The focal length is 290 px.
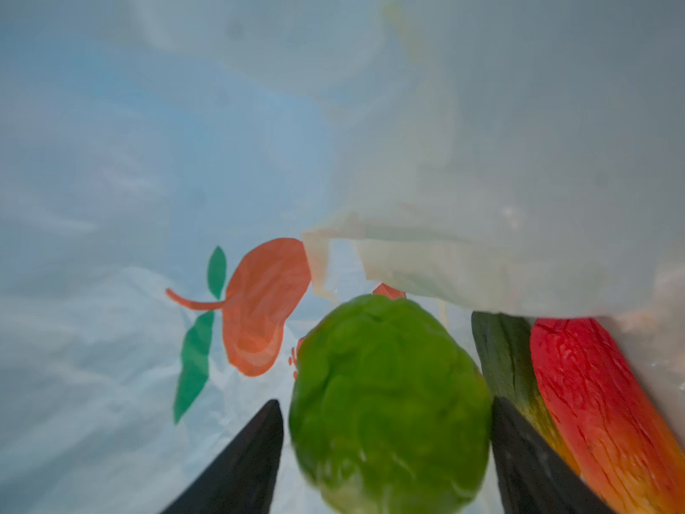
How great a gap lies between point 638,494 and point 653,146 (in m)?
0.165

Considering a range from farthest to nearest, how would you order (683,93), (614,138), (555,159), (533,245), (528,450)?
1. (533,245)
2. (555,159)
3. (614,138)
4. (683,93)
5. (528,450)

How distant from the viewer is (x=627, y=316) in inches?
5.40

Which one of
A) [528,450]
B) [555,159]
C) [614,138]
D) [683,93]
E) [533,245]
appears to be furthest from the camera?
[533,245]

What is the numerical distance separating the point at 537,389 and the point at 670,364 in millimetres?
73

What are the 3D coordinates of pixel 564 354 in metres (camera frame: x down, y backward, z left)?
(0.056, -0.158, -0.135)

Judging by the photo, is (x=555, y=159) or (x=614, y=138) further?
(x=555, y=159)

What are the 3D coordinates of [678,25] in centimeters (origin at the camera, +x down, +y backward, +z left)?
(-8.4, -8.9, -12.7)

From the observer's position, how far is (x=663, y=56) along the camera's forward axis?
9.5cm

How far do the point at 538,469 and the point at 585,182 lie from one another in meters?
0.146

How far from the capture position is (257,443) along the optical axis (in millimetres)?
80

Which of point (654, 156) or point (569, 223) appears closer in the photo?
point (654, 156)

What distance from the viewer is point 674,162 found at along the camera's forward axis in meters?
0.101

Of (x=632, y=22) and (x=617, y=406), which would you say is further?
(x=617, y=406)

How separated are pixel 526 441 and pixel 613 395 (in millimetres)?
129

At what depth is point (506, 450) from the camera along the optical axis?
75 millimetres

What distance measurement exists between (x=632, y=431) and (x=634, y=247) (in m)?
0.093

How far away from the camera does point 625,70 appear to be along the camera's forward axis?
108mm

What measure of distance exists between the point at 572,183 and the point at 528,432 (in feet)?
0.462

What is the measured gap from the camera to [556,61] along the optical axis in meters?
0.136

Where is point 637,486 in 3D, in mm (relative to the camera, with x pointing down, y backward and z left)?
(114, -131, -154)

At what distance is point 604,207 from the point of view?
0.437 feet

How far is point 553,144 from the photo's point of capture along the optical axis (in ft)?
0.494
